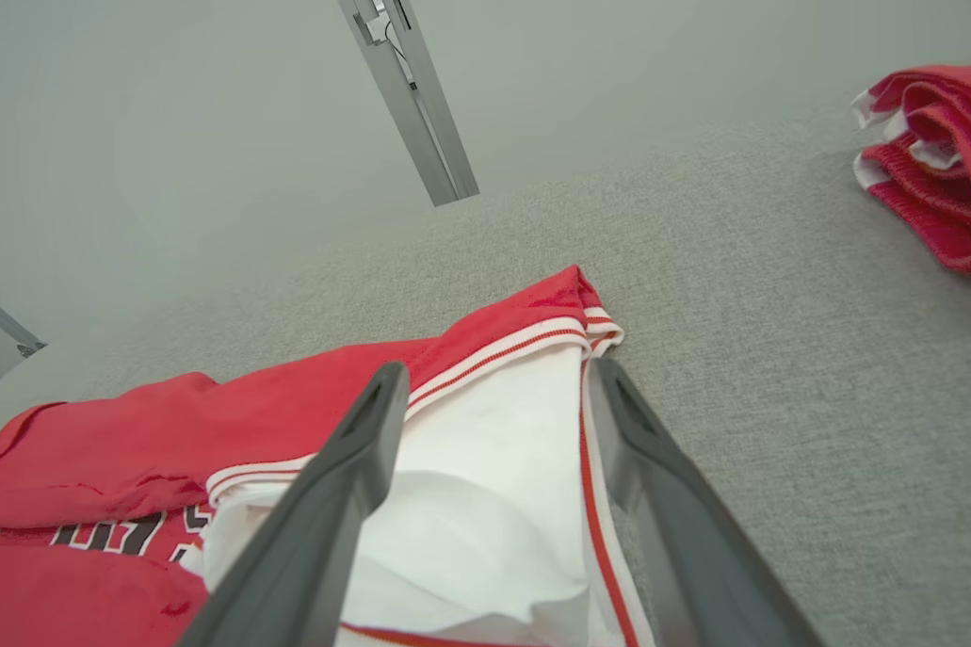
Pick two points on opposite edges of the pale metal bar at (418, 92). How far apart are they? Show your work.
Actual size ≈ 7.7 cm
Endpoints: (387, 106), (439, 83)
Size in pixels = sqrt((439 - 387)^2 + (106 - 83)^2) = 57 px
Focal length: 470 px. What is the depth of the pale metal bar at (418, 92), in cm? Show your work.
Depth = focal length * actual size / size in pixels = 470 * 7.7 / 57 = 63.5 cm
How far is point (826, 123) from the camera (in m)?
0.28
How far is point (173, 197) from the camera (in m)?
0.74
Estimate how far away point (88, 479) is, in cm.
23.2
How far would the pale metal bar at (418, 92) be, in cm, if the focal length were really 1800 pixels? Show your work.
Depth = focal length * actual size / size in pixels = 1800 * 7.7 / 57 = 243.2 cm
